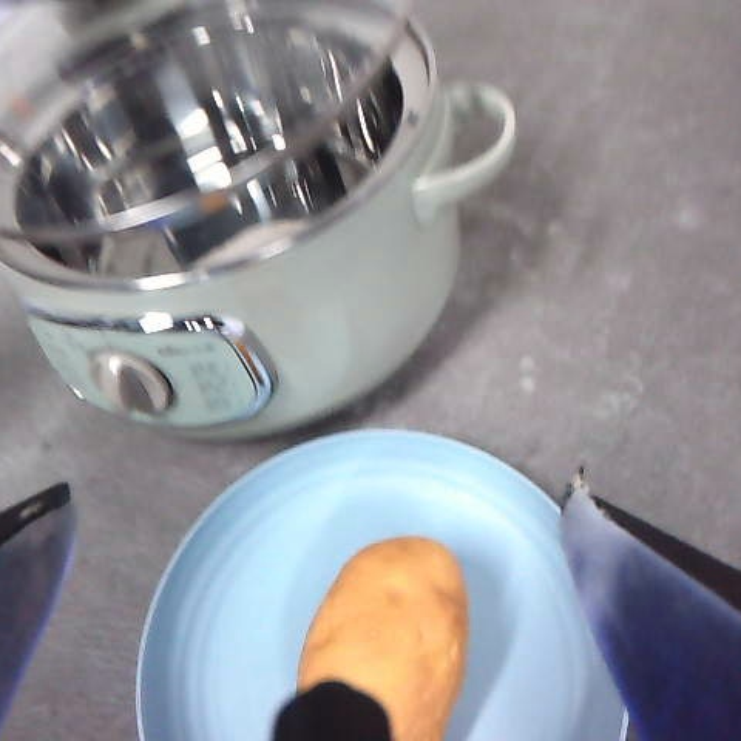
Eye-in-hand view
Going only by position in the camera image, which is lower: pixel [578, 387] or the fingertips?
the fingertips
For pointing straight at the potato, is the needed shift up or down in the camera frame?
down
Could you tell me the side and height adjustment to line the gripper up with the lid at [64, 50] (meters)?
left by 0.142; up by 0.097
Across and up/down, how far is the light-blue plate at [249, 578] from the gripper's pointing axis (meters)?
left by 0.034; down by 0.144
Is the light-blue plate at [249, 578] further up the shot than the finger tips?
no
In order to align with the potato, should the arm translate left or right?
right
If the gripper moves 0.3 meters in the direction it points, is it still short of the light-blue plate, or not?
no
